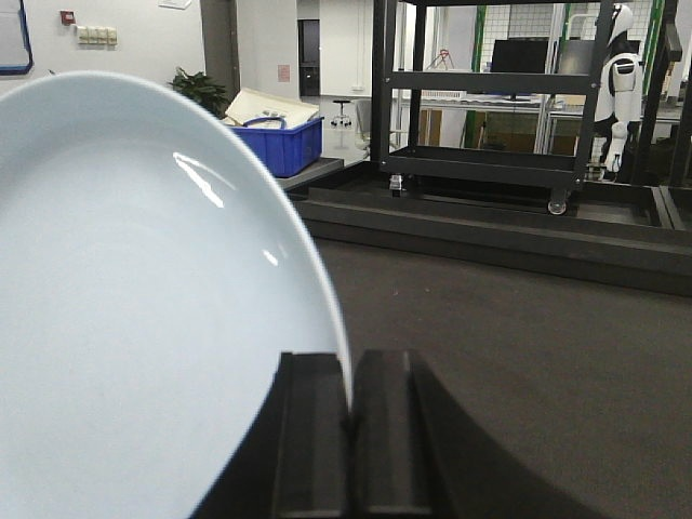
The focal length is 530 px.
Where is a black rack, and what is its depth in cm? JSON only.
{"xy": [558, 173], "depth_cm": 162.4}
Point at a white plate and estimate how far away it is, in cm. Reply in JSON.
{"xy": [162, 270], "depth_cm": 16.7}
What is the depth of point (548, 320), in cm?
86.8
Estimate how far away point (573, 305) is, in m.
0.917
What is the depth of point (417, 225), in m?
1.126
